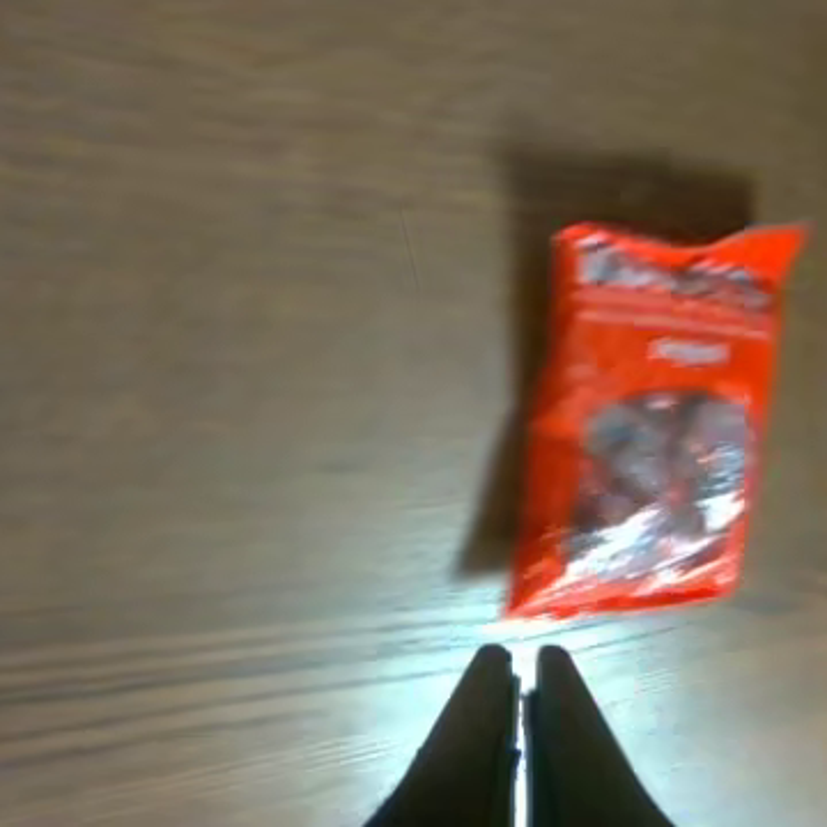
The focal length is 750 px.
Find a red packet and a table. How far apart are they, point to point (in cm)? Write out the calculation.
Red packet: pixel (651, 426), depth ≈ 28.1 cm
Table: pixel (134, 345), depth ≈ 21.3 cm
Gap across the image ≈ 16.2 cm
Depth gap = 28.1 - 21.3 = 6.8 cm
Total distance = sqrt(gap across the image^2 + depth gap^2) = sqrt(16.2^2 + 6.8^2) = 17.6 cm
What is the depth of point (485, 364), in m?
0.267
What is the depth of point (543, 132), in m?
0.262
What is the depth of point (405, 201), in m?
0.243
